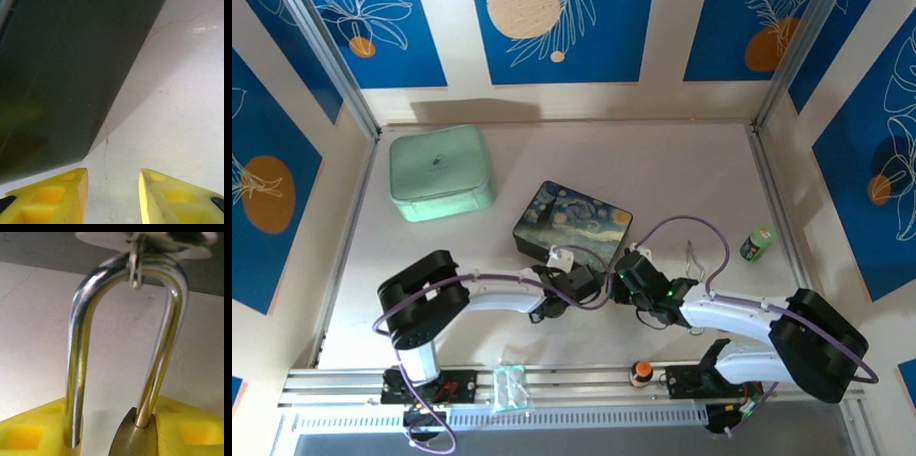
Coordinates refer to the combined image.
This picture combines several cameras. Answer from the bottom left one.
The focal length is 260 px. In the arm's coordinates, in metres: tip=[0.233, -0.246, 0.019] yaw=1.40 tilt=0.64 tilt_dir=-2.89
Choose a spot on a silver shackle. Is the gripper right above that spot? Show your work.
Silver shackle: pixel (76, 354)
Spot straight below the gripper: (121, 405)
Gap right in the picture ≈ 0.003 m
Gap up in the picture ≈ 0.021 m
Picture right, in the arm's axes = (cos(yaw), sin(yaw)) = (cos(1.40), sin(1.40)) = (0.170, 0.985)
Picture up, in the arm's axes = (-sin(yaw), cos(yaw)) = (-0.985, 0.170)
Move = gap right · picture right + gap up · picture up = 0.003 · (0.170, 0.985) + 0.021 · (-0.985, 0.170) = (-0.020, 0.007) m
New position = tip + move = (0.233, -0.246) + (-0.020, 0.007) = (0.213, -0.239) m
Distance to move = √((-0.020)² + 0.007²) = 0.021 m
Lined up (within 0.02 m)? 0.021 ≥ 0.02, so no
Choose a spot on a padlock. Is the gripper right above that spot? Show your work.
Padlock: pixel (132, 448)
Spot straight below the gripper: (121, 405)
Gap right in the picture ≈ 0.010 m
Gap up in the picture ≈ -0.006 m
Picture right, in the arm's axes = (cos(yaw), sin(yaw)) = (cos(1.40), sin(1.40)) = (0.170, 0.985)
Picture up, in the arm's axes = (-sin(yaw), cos(yaw)) = (-0.985, 0.170)
Move = gap right · picture right + gap up · picture up = 0.010 · (0.170, 0.985) + (-0.006) · (-0.985, 0.170) = (0.008, 0.009) m
New position = tip + move = (0.233, -0.246) + (0.008, 0.009) = (0.241, -0.237) m
Distance to move = √(0.008² + 0.009²) = 0.012 m
Lined up (within 0.02 m)? 0.012 < 0.02, so yes
